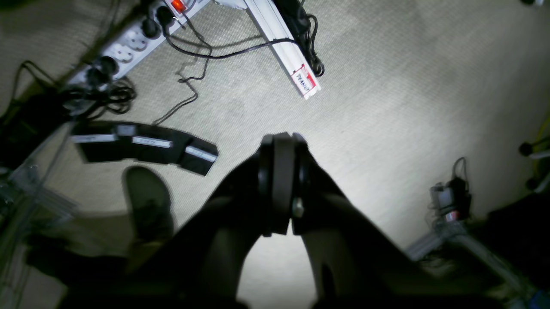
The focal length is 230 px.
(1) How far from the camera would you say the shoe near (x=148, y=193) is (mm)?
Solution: 792 millimetres from the camera.
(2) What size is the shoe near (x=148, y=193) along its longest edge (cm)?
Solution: around 26.4 centimetres
